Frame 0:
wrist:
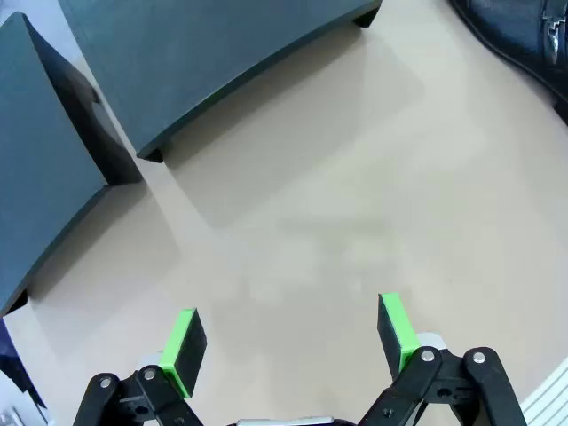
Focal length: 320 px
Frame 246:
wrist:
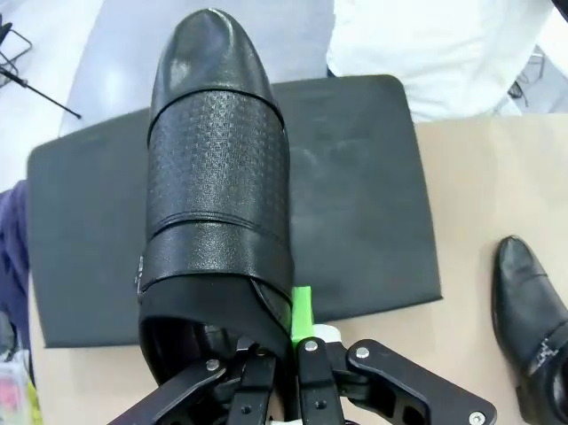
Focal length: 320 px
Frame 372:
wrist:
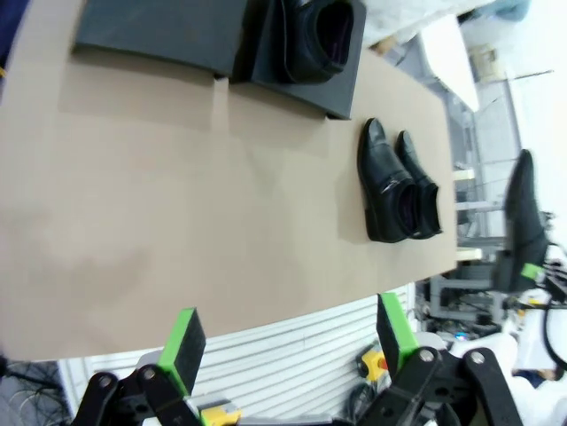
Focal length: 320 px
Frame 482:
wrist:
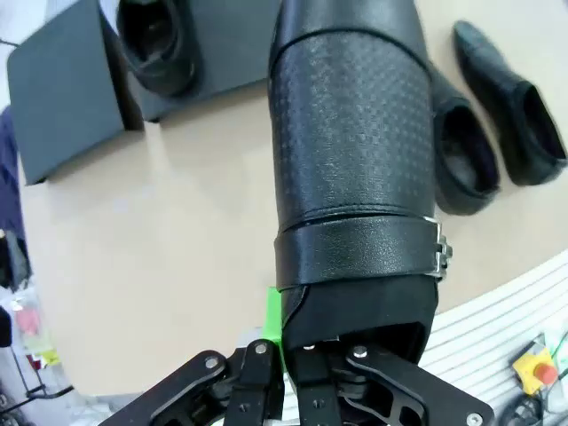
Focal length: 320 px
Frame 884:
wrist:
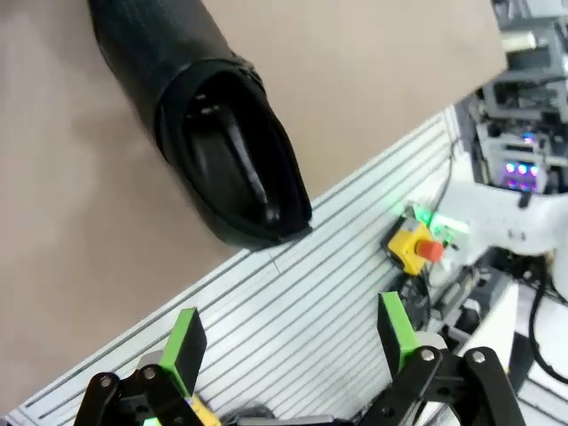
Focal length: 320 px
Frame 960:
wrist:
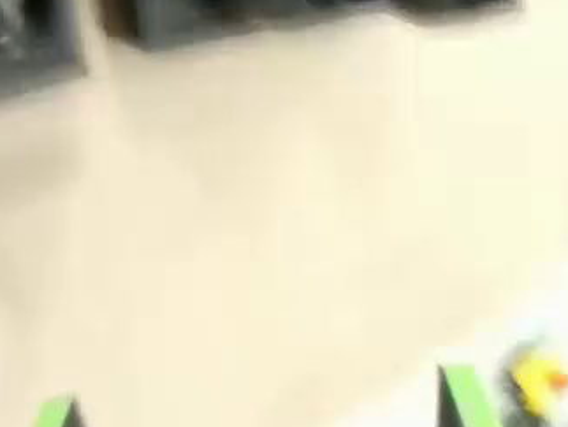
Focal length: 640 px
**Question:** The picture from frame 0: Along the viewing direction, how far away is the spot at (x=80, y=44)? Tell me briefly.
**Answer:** Close to 201 mm.

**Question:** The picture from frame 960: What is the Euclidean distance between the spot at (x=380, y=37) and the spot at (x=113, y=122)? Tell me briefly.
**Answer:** About 219 mm, straight-line.

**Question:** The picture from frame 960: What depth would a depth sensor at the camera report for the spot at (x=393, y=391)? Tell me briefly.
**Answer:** About 563 mm.

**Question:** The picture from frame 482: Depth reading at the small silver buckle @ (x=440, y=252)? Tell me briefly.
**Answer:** Close to 111 mm.

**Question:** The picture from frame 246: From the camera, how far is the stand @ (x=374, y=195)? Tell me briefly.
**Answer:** Somewhere near 309 mm.

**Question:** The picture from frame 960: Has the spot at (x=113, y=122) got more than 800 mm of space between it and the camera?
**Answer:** no

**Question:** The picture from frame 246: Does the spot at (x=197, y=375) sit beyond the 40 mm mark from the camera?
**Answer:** yes

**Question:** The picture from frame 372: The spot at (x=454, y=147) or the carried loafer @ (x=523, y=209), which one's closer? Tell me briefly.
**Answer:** That's the carried loafer @ (x=523, y=209).

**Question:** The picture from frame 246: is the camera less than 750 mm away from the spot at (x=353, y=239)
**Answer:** yes

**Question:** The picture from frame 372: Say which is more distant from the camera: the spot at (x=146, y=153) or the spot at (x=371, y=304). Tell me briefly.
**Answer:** The spot at (x=371, y=304) is the farther one.

